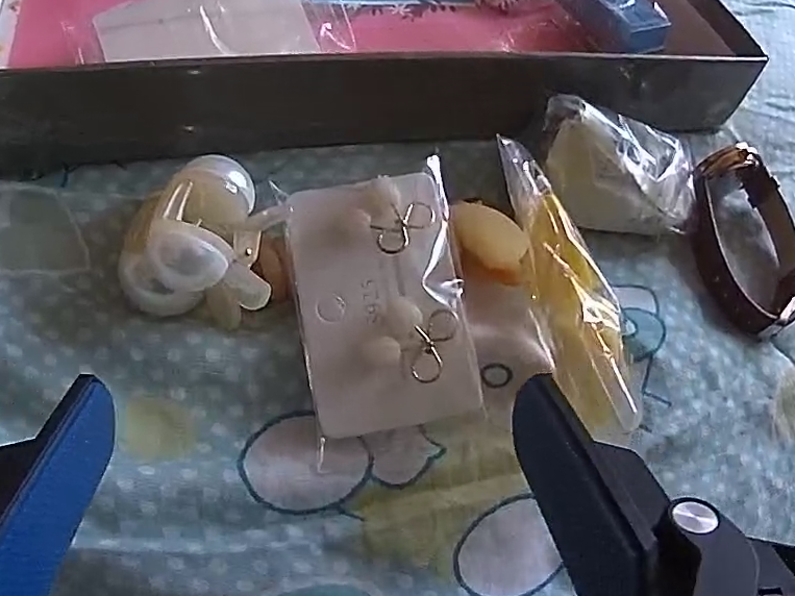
Suppose the pale hair clip is moved to where the watch now sits. Which way does it go in the image, right or left? -> right
Told to pick the object farther left in the photo, which should the robot choose: the earring card @ (382, 306) or the watch? -> the earring card
If an editor dragged the two together until they overlapped, respecting occlusion by depth, which of the pale hair clip or the watch would stay fully visible? -> the pale hair clip
In a list sorted by increasing x-coordinate, would an object exactly at the image centre come after or before the pale hair clip? -> after
